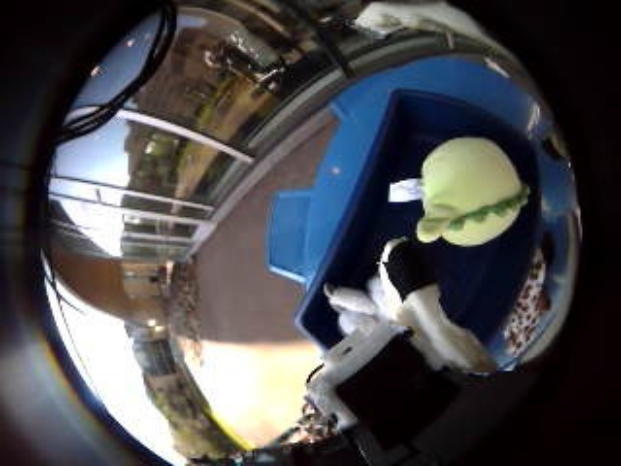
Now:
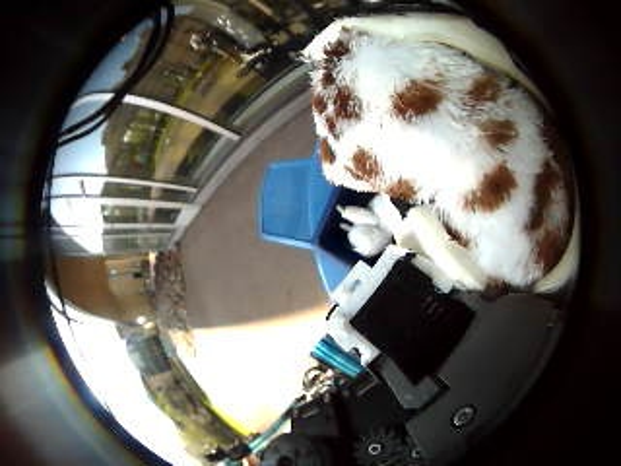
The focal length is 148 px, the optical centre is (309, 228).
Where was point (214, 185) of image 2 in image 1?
[230, 204]
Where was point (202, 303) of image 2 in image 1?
[213, 317]
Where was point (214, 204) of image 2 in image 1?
[229, 223]
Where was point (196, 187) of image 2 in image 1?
[213, 205]
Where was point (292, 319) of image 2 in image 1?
[298, 347]
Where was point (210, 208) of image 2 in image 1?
[226, 226]
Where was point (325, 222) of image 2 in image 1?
[307, 300]
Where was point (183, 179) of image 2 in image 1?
[200, 198]
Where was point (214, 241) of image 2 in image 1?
[227, 259]
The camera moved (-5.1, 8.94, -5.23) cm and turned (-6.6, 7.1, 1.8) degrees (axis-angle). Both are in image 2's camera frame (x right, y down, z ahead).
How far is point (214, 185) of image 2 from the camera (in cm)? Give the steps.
Same point in image 1: (230, 204)
Lens distortion: too large to triangulate
Depth by eye ~ 182.4 cm
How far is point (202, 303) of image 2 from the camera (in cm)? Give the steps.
Same point in image 1: (213, 317)
Lens distortion: too large to triangulate
Depth by eye ~ 230.8 cm
